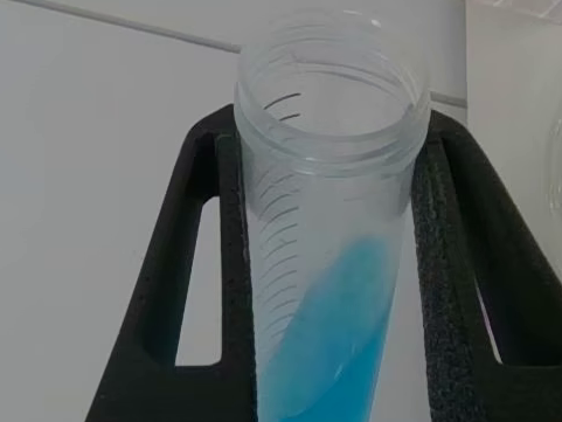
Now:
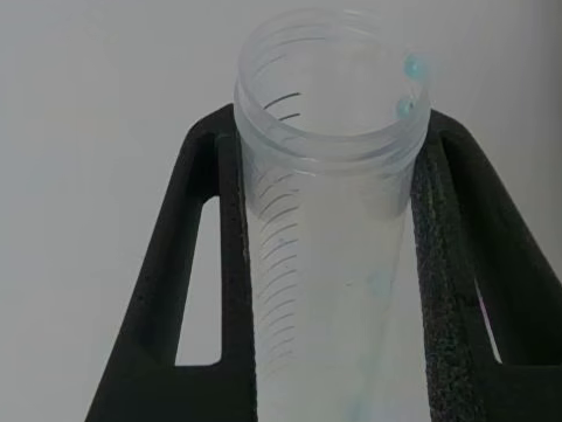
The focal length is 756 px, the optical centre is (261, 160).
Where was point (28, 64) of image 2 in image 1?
out of view
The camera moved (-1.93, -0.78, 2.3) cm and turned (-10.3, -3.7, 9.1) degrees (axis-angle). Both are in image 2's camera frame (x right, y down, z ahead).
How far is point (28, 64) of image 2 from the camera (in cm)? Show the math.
Same point in image 1: out of view, so can't triangulate
Estimated depth ≈ 37.4 cm
